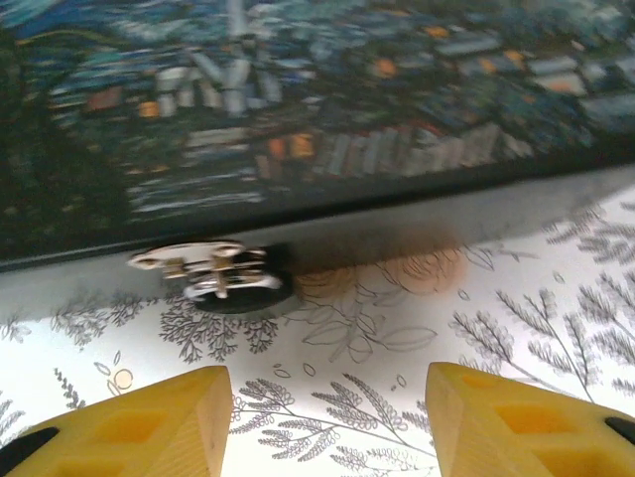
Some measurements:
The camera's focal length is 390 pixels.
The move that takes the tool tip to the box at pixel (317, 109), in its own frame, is 0 cm to the left, 6 cm up and 1 cm forward.
